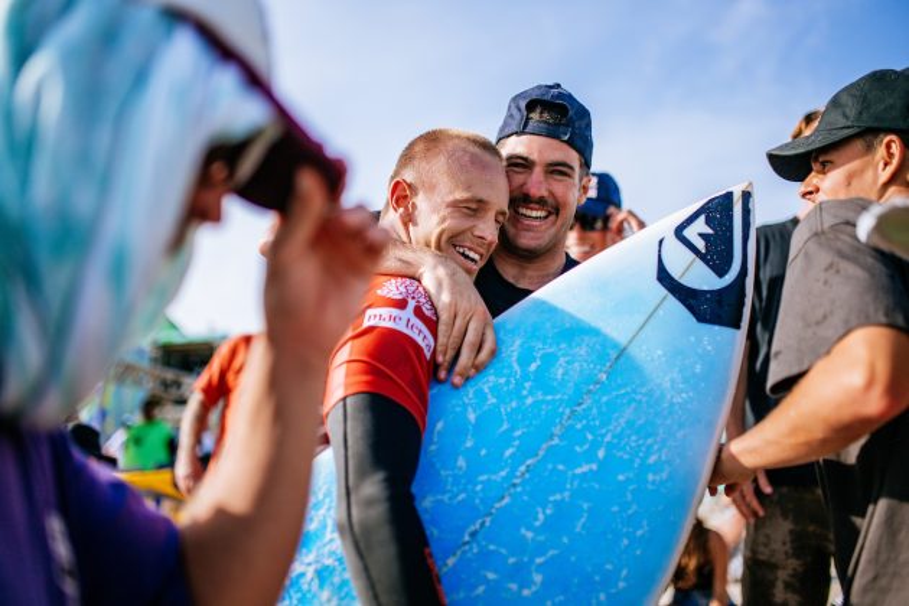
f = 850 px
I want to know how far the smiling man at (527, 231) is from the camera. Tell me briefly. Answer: 1.69 m or so.
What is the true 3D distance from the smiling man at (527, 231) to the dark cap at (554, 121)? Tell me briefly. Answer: About 0.23 m apart.
